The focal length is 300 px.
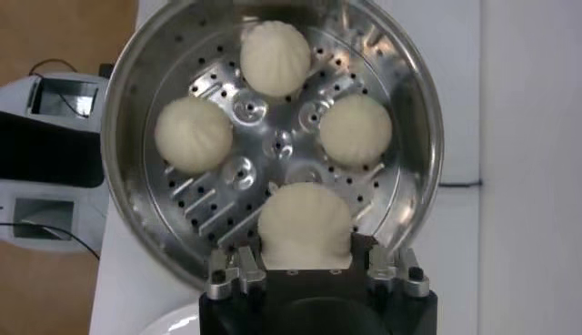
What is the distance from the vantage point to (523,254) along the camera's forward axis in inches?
16.12

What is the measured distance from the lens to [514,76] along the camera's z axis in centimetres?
45.5

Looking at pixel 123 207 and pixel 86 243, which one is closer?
pixel 123 207

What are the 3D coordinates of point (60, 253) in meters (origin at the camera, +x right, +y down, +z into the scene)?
(-0.866, 0.299, 1.101)

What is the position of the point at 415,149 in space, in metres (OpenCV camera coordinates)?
(0.120, -0.023, 0.295)

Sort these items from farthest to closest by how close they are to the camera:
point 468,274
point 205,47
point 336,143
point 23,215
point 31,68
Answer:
point 31,68 > point 23,215 > point 468,274 > point 205,47 > point 336,143

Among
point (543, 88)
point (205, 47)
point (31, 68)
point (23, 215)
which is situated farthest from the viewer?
point (31, 68)

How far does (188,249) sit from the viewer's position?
304 mm

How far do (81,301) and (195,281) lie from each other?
116.8cm

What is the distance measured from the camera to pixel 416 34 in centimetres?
51.7

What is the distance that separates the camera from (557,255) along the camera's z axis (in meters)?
0.362

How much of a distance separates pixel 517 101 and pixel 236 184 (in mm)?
433

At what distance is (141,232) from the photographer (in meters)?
0.238

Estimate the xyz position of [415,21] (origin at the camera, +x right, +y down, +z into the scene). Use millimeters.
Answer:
(213, -264, 519)

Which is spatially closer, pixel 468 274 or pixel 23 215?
pixel 468 274

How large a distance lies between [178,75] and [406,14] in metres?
0.414

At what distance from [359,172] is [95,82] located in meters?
1.004

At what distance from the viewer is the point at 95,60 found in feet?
3.901

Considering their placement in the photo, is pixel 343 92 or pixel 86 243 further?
pixel 86 243

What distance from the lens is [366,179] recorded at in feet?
1.080

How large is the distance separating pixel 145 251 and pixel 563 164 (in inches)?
18.66

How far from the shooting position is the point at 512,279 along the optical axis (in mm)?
424

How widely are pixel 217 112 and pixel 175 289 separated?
290 mm
